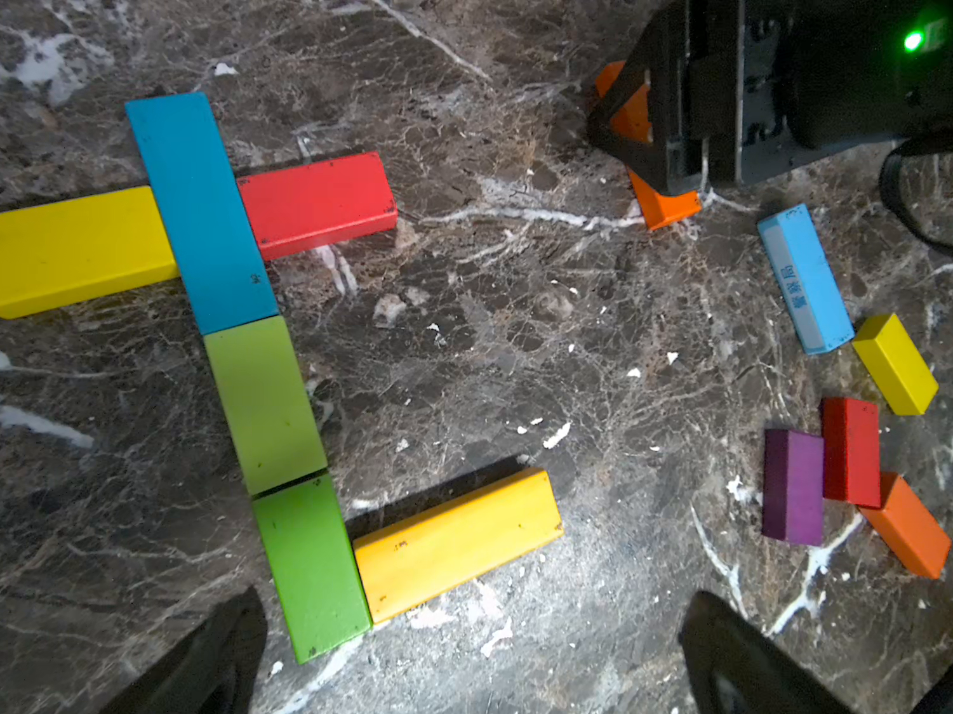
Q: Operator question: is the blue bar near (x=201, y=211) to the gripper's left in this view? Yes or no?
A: Yes.
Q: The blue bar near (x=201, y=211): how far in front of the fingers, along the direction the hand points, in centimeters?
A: 11.2
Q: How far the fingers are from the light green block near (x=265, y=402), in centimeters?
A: 11.1
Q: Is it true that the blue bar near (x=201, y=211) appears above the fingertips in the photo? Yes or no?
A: Yes.
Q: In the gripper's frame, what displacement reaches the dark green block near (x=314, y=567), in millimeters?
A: left 58; down 49; forward 52
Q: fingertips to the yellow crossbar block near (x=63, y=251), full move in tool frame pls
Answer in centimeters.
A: left 14.3; up 5.4; forward 9.1
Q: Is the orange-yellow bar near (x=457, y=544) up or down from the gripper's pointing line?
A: down
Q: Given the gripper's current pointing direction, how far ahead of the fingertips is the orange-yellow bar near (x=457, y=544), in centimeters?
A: 6.8
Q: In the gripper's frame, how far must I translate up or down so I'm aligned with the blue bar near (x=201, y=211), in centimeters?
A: up 6.4
